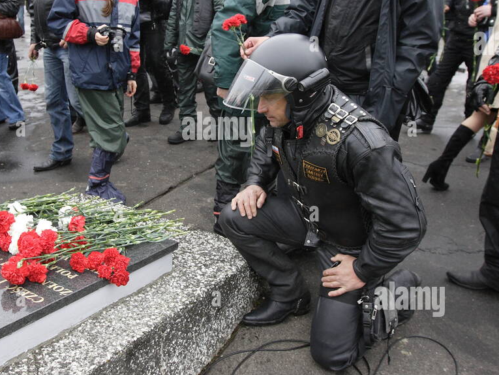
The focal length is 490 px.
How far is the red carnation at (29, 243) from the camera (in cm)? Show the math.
Endpoints: (31, 230), (31, 257)
True span ~ 12.5 cm
Span in pixels = 257 - 230 = 27 px
Depth = focal length * true span / span in pixels = 490 * 12.5 / 27 = 226.9 cm
